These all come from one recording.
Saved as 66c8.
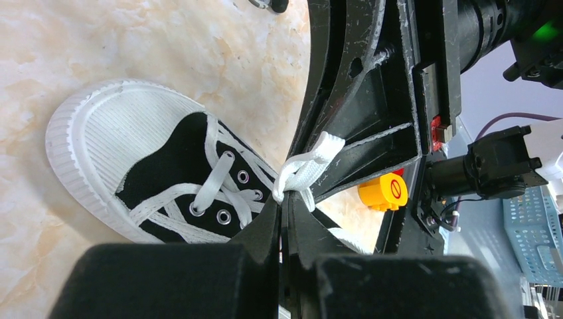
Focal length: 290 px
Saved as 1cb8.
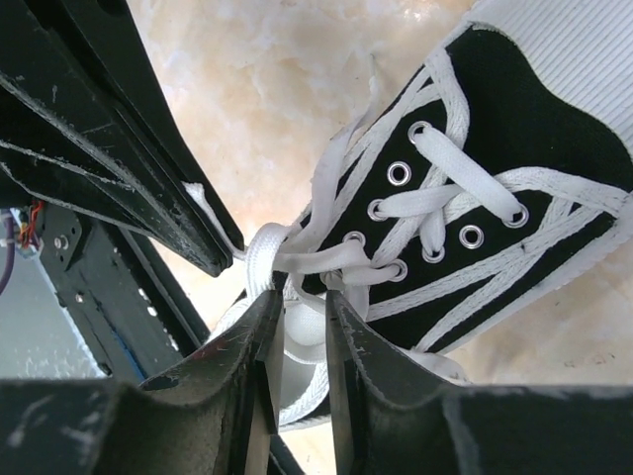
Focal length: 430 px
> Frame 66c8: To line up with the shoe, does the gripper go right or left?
left
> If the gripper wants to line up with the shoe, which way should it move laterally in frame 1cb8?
right
